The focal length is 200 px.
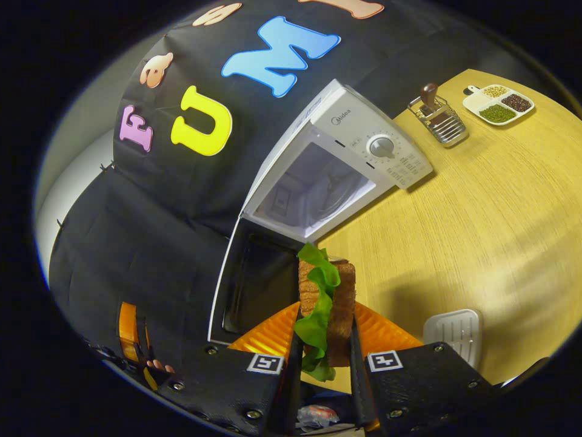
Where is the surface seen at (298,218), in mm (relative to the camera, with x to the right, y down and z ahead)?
(21, -1, 557)

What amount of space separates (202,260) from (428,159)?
1.375 metres

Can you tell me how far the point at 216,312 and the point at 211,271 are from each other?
1.013 metres

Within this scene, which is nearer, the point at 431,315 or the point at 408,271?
the point at 431,315

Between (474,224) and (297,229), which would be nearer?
(474,224)

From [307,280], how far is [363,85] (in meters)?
0.651

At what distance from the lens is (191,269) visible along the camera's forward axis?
1.160m

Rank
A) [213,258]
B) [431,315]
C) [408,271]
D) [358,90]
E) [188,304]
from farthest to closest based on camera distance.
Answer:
[213,258], [188,304], [358,90], [408,271], [431,315]

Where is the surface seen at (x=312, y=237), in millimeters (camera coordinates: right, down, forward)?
(60, 61, 541)

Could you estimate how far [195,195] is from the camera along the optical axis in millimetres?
1000

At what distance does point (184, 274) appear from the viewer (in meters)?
1.117

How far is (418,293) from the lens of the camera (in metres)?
0.226

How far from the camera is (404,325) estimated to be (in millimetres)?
216

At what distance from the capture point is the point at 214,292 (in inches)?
43.33

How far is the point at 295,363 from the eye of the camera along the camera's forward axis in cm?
6.7

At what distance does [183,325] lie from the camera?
86.5 cm

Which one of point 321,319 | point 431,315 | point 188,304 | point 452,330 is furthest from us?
point 188,304

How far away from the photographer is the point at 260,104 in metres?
0.583

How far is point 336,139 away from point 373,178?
0.444 feet

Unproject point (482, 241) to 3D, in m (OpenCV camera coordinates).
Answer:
(0.257, 0.034, 0.167)

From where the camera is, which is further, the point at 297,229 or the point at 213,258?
the point at 213,258

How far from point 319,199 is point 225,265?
312mm

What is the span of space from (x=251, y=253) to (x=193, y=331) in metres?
0.933
